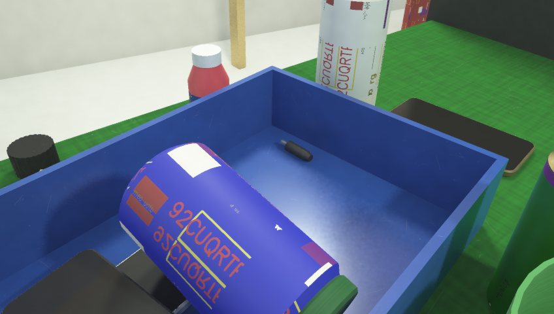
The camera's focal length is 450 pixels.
- Between the plug at (297,150) and the cap at (32,154), what's the distance? (in centimetres) A rough figure will do. Don't use digits.
- Twenty-six centimetres
- Between pixel (21,118) and pixel (481,169), what's the distance? (in centimetres) A rough figure will do. Don't use digits.
- Two hundred thirty-one centimetres
- Between pixel (33,308) and pixel (7,110), what's the distance? (in centimetres) A rough figure will do. Don't use digits.
- Two hundred thirty centimetres
- Between pixel (170,141) and pixel (42,262), what's the distance? (in centimetres) A rough figure will do. Don't use digits.
- Fifteen centimetres
- I need to know: is the plug at (297,150) over 30 centimetres from the camera? True or false?
- True
- Check the photo: how much farther is the cap at (32,154) than pixel (42,262)? (in centimetres) A rough figure will do. Don't use digits.
- Eight centimetres
- Find the depth of pixel (7,110). (in centimetres) A rough figure will do. Don't use digits.
- Two hundred twenty-five centimetres
